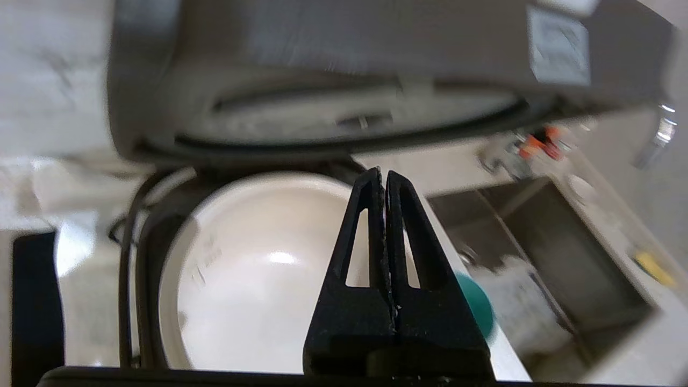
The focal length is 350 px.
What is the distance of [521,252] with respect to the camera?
1019 millimetres

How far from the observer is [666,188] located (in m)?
0.75

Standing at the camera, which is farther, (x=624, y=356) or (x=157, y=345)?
(x=624, y=356)

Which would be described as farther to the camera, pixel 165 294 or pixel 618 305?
pixel 618 305

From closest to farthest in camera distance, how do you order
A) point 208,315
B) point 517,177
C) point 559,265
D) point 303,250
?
point 208,315
point 303,250
point 517,177
point 559,265

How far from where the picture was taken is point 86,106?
367mm

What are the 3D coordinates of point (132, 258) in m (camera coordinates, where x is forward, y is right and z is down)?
(0.330, -0.200, 0.057)

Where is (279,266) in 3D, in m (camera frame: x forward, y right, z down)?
(0.457, -0.086, 0.088)

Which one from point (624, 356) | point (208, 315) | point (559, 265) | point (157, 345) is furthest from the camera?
point (559, 265)

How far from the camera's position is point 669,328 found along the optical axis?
65.2cm

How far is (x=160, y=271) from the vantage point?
0.962 ft

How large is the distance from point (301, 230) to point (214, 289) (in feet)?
0.41

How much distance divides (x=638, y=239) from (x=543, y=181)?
255 mm

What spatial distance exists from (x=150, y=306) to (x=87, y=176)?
24.4cm

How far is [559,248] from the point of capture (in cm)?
95.0

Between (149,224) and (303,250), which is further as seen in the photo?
(303,250)

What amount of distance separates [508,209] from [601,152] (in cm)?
27.6

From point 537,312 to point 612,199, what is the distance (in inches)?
13.18

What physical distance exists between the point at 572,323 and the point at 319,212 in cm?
85.0

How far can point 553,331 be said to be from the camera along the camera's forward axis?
2.933 ft

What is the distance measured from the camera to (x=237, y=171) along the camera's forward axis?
36.7cm

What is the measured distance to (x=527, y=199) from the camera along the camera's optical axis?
100.4 cm

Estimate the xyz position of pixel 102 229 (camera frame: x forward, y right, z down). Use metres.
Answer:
(0.413, -0.287, 0.036)
